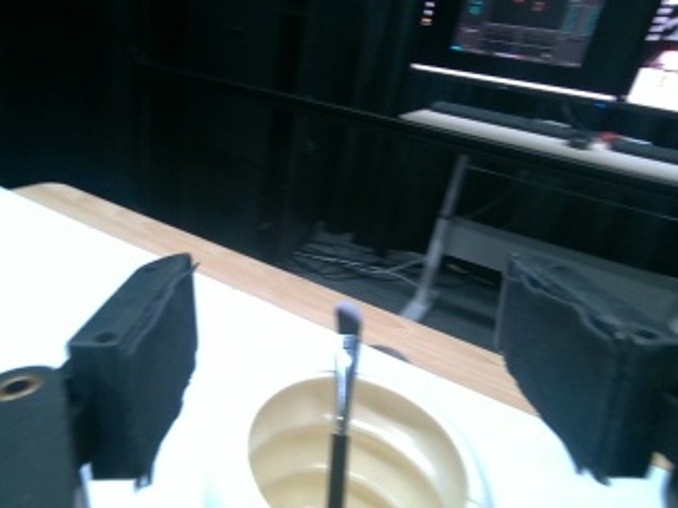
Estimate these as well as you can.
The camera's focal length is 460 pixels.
Query: Tell me the distance from the viewpoint to the point at (407, 24). Measure in m. Format: JSON
Result: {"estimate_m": 1.788}
Query: Find the depth of the brush @ (342, 390). Measure in m. Format: JSON
Result: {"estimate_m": 0.182}
Query: What's nearer the camera in this picture, the point at (450, 394) or the point at (232, 447)? Format: JSON
Result: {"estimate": "point at (232, 447)"}
Query: What depth does the camera see the point at (92, 307) at (m)? Format: JSON
Result: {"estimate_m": 0.365}
Query: Camera distance of the point at (426, 274) (m)? Format: JSON
Result: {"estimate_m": 1.737}
Query: depth of the point at (592, 125)
Measure in m. Format: JSON
Result: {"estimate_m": 1.414}
Query: I'm wondering how far the point at (92, 307) is from the brush @ (342, 390). Measure in m. Format: JSON
Result: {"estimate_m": 0.274}
Query: How far off is the point at (592, 125) from the point at (450, 394) (m)? Format: JSON
Result: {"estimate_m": 1.342}
